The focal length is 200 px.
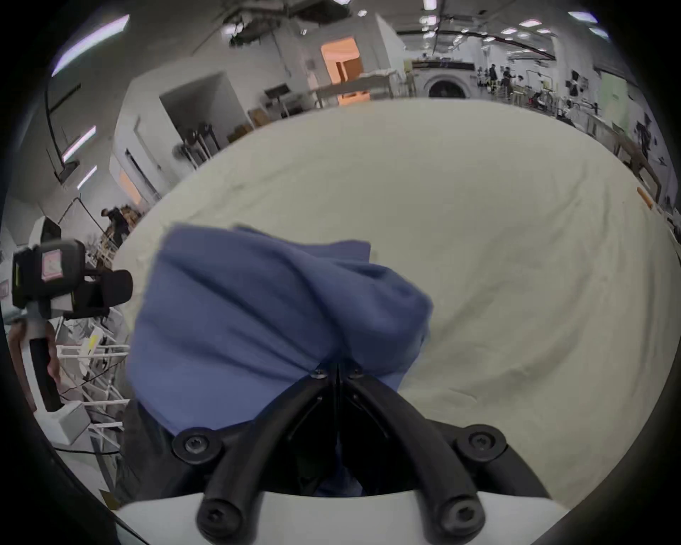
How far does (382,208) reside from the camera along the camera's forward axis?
16.6 cm

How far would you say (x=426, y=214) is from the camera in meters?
0.15

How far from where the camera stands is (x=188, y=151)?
2790 millimetres

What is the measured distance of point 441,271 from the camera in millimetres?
117

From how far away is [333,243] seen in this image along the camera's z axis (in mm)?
156

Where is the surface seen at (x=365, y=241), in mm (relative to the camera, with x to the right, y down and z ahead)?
(19, -25, 156)

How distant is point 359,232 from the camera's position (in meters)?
0.15

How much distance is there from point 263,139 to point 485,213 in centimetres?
63.9

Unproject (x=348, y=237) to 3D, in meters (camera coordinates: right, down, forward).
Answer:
(0.006, -0.028, 0.154)

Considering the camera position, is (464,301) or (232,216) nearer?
(464,301)

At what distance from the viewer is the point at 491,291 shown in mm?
100

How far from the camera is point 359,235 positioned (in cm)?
15.2

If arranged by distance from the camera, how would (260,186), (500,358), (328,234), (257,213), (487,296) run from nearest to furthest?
1. (500,358)
2. (487,296)
3. (328,234)
4. (257,213)
5. (260,186)

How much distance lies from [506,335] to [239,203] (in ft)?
1.04

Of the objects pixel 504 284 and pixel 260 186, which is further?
pixel 260 186

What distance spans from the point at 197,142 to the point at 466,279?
4590 mm

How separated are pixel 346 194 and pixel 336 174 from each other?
0.177 feet

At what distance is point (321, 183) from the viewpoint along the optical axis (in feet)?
0.72

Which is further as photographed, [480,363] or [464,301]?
[464,301]

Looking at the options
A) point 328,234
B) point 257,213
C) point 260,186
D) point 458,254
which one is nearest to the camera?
point 458,254

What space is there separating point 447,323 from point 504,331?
0.04 metres

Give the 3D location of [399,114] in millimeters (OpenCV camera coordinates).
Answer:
(142, -382, 377)
